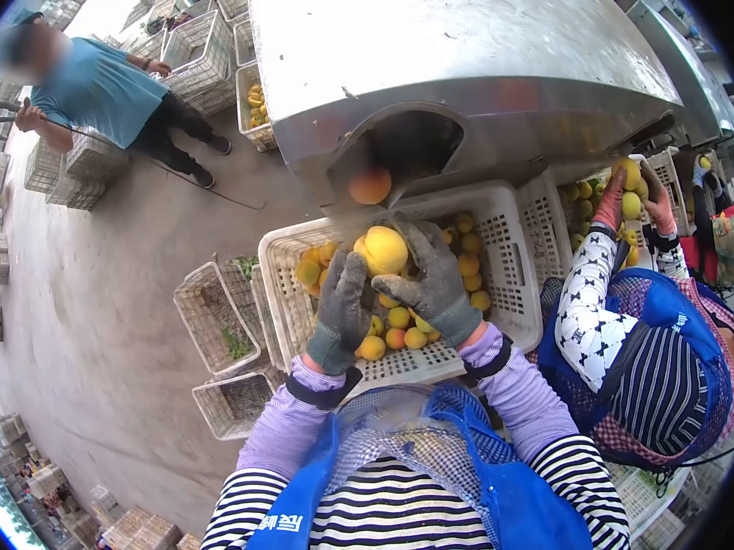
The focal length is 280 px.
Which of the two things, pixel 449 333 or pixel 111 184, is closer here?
pixel 449 333

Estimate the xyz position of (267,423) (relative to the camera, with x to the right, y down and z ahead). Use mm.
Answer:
(-127, 197, 316)

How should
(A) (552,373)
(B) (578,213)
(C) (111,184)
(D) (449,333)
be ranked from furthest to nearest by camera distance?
(C) (111,184) > (B) (578,213) > (A) (552,373) > (D) (449,333)

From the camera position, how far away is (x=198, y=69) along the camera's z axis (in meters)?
1.027

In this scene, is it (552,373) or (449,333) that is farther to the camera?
(552,373)

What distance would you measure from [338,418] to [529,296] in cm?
44.9

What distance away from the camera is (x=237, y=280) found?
4.662 feet

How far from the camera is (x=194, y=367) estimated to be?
5.274 feet

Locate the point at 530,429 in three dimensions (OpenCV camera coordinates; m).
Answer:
(0.216, 0.199, 0.278)

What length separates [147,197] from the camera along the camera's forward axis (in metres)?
1.473

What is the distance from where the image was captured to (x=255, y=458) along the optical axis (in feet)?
0.942

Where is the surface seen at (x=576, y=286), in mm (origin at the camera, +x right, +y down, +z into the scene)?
(343, 19, 366)

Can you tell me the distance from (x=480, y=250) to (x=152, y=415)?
100.06 inches

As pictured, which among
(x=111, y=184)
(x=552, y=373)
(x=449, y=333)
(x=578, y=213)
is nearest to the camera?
(x=449, y=333)

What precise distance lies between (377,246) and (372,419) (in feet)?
0.799

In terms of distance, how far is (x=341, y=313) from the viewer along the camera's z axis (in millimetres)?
307

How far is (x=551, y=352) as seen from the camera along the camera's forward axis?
17.08 inches

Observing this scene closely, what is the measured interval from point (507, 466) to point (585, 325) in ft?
0.791

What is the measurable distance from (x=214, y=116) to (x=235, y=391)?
71.56 inches

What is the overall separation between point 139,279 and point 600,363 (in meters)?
2.258

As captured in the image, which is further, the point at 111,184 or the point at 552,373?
the point at 111,184

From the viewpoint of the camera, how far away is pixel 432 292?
1.016 ft

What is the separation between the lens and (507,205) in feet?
1.720
